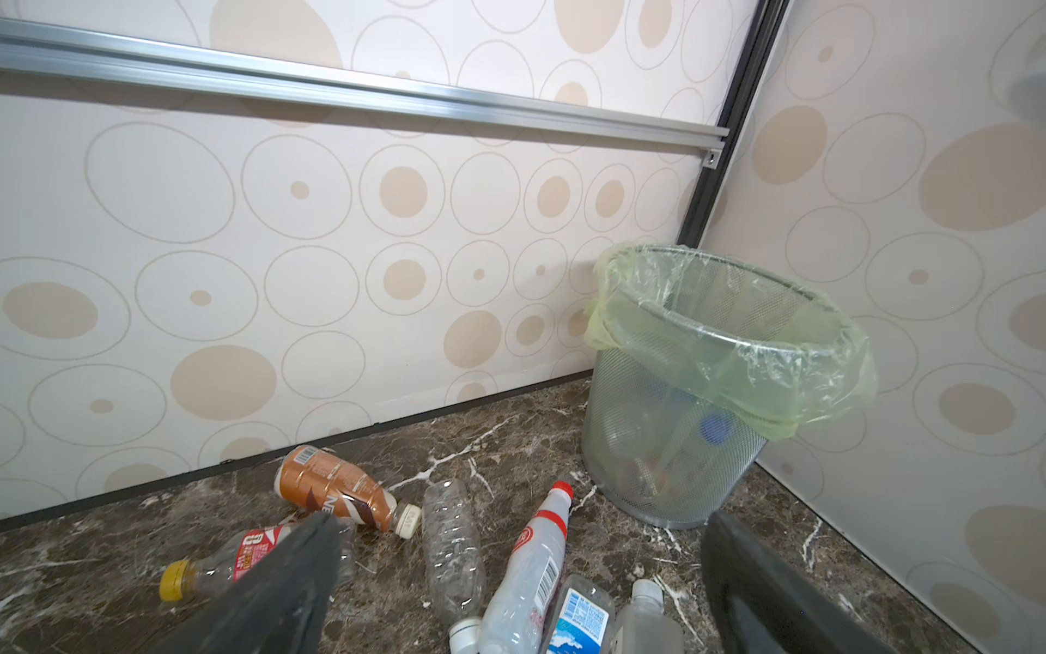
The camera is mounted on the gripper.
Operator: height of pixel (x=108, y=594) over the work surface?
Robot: It's 0.0cm up.
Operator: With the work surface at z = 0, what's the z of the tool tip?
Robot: I'd estimate 33.7cm.
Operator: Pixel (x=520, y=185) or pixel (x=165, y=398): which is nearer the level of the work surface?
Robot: Pixel (x=165, y=398) is lower.
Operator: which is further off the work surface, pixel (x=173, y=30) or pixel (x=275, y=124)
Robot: It's pixel (x=173, y=30).
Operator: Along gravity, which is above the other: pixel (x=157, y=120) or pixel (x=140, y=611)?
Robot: It's pixel (x=157, y=120).
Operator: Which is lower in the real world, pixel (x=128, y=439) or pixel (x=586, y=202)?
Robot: Pixel (x=128, y=439) is lower.
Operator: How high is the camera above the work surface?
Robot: It's 42.7cm up.
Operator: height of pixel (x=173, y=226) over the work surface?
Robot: Its height is 28.2cm.
